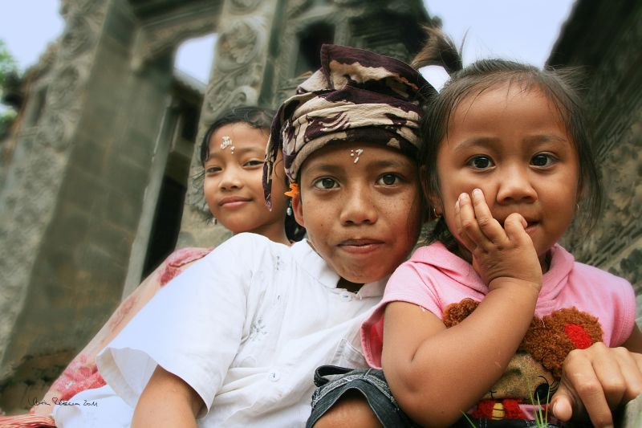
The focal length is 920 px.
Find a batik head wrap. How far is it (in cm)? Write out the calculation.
Location: (348, 108)
Opposite edges: (268, 144), (420, 76)
Apparent size = √((420 − 268)² + (144 − 76)²) = 167 px
True size ≈ 21.1 cm
Depth = focal length × true size ÷ apparent size = 920 × 21.1 ÷ 167 = 116.2 cm
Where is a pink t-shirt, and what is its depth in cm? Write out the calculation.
Location: (462, 281)
Opposite edges: (385, 293), (633, 293)
Apparent size = 633 − 385 = 248 px
True size ≈ 27.6 cm
Depth = focal length × true size ÷ apparent size = 920 × 27.6 ÷ 248 = 102.4 cm
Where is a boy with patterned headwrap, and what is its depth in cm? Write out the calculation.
Location: (284, 289)
Opposite edges: (175, 424), (419, 74)
Apparent size = √((419 − 175)² + (424 − 74)²) = 427 px
True size ≈ 51.6 cm
Depth = focal length × true size ÷ apparent size = 920 × 51.6 ÷ 427 = 111.2 cm
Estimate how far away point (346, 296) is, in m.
1.155
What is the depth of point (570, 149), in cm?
100.5
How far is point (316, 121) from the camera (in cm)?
114.1
